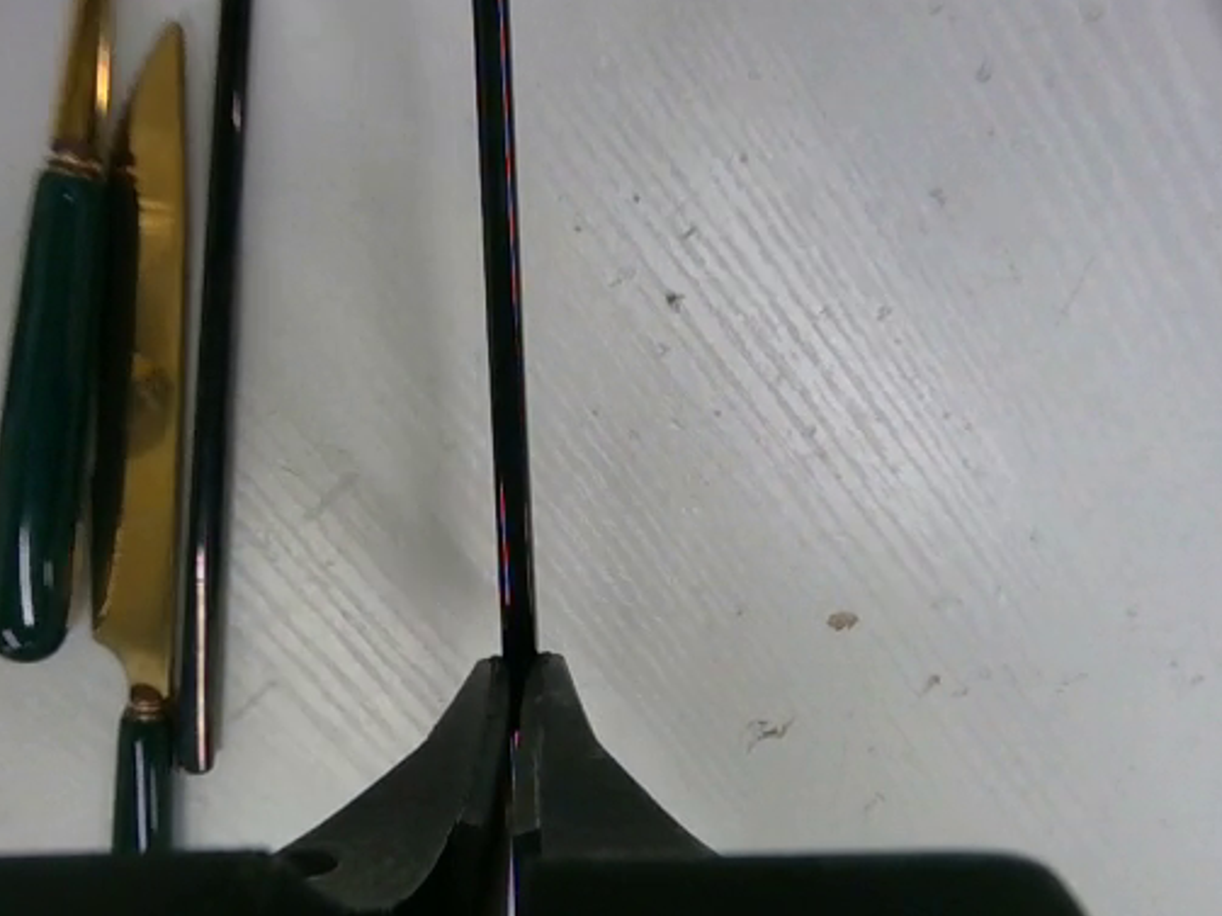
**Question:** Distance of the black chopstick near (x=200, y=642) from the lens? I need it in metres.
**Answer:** 0.173 metres or so.

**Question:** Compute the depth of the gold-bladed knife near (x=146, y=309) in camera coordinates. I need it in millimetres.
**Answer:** Depth: 156 millimetres.

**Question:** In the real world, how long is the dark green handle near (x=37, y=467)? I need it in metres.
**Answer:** That's around 0.081 metres.

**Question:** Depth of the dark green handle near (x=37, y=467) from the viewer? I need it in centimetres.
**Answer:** It's 15.7 centimetres away.

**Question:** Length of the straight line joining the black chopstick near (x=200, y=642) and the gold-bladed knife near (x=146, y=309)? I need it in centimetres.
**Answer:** Just about 5.8 centimetres.

